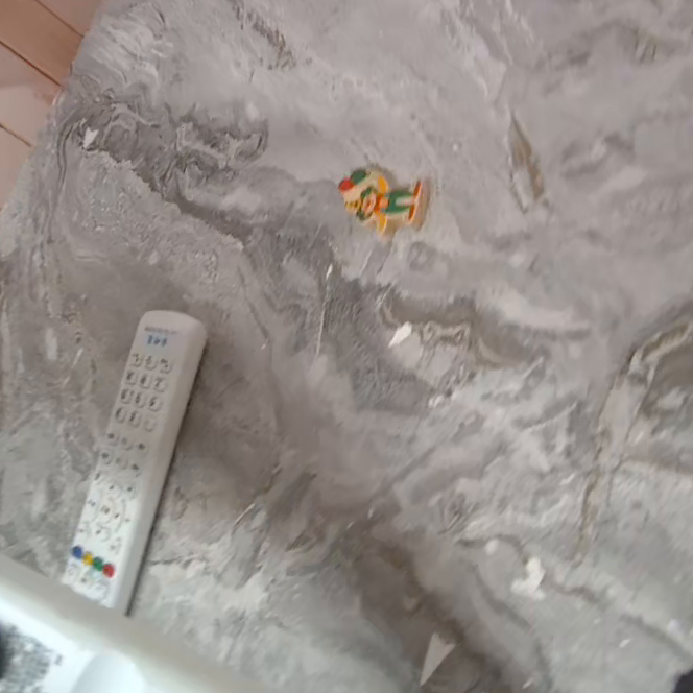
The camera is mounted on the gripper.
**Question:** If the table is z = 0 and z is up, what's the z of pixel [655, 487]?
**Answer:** 0.000 m.

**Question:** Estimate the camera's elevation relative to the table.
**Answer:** 0.270 m.

